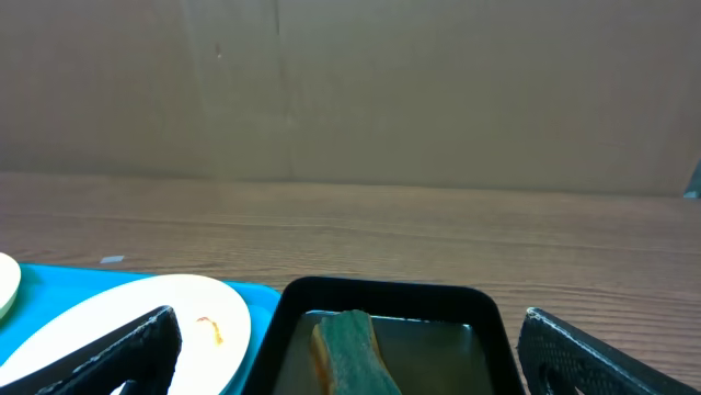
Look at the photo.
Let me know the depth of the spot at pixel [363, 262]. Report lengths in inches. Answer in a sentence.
The spot at pixel [363, 262] has a depth from the camera of 16.8 inches.
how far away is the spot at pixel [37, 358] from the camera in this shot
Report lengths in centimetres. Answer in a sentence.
The camera is separated from the spot at pixel [37, 358] by 28.3 centimetres.
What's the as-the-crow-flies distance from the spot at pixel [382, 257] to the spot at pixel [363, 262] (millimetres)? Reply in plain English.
Straight-line distance, the spot at pixel [382, 257] to the spot at pixel [363, 262]: 27 millimetres.
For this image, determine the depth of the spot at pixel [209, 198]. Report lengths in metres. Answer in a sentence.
The camera sees the spot at pixel [209, 198] at a depth of 0.595 metres.
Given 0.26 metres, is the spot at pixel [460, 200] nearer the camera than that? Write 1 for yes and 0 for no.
0
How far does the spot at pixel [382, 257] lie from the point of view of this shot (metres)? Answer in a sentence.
Along the camera's viewing axis, the spot at pixel [382, 257] is 0.436 metres out.
